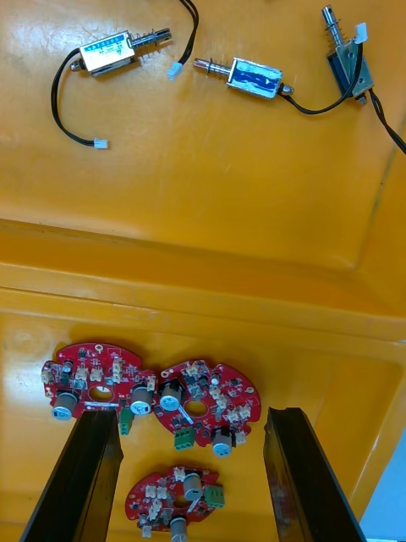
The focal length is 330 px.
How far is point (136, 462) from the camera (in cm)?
29.9
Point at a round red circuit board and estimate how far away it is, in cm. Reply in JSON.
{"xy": [95, 375], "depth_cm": 25.1}
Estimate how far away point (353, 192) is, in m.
0.229
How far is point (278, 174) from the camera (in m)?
0.225
